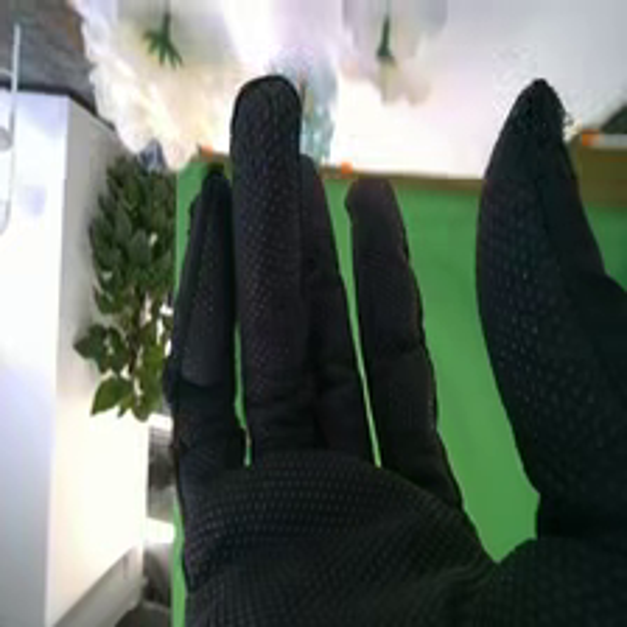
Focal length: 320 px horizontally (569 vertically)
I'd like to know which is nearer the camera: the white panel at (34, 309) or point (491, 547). Going with point (491, 547).
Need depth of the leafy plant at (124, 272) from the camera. Estimated at 2.69m.
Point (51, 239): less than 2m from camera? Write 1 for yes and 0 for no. 0
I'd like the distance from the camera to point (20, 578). Depth: 2.41m.
